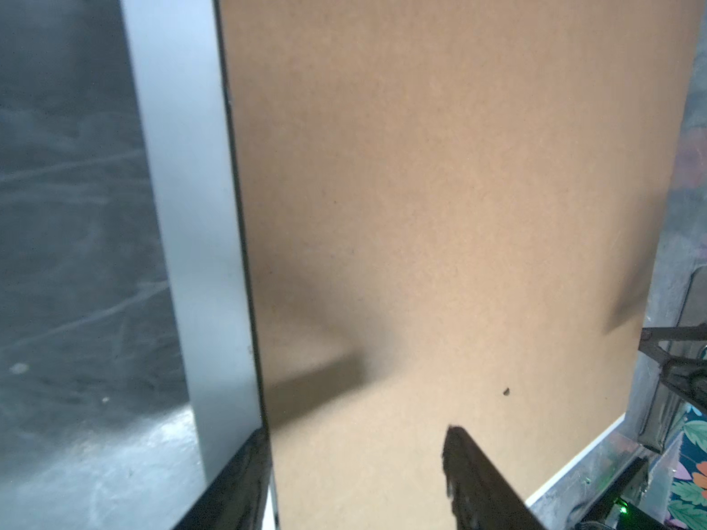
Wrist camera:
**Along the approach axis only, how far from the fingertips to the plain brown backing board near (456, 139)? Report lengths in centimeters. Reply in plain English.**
Depth-wise, along the approach, the plain brown backing board near (456, 139) lies in front of the fingers by 6.1 centimeters.

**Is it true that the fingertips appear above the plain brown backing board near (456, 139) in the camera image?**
No.

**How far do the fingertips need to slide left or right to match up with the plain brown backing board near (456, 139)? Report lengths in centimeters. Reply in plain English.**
Laterally, the plain brown backing board near (456, 139) lies away from the gripper tips by 3.6 centimeters to the right.

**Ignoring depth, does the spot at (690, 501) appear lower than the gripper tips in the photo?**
Yes.

